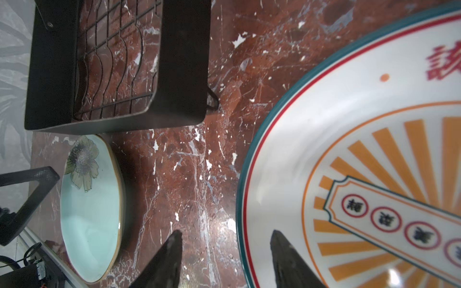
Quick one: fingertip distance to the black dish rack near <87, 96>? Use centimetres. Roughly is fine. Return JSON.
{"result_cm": 37}
